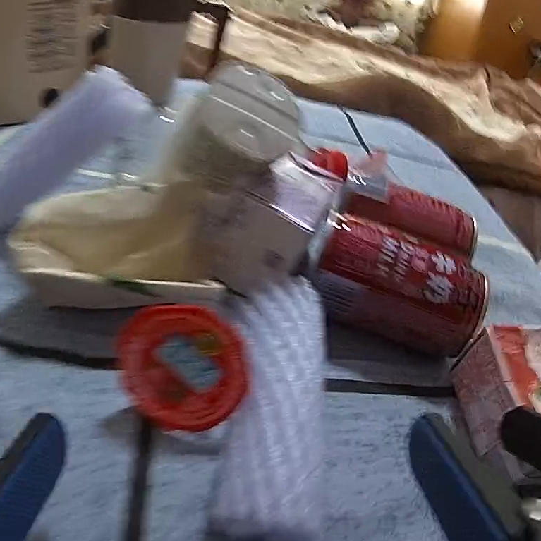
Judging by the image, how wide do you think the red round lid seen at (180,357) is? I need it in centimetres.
It measures about 4.3cm.
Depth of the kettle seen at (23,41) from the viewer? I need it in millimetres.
Maybe 297mm.
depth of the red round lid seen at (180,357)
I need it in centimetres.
I'd say 14.2cm.
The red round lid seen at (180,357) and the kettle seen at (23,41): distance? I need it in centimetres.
They're about 32.9cm apart.
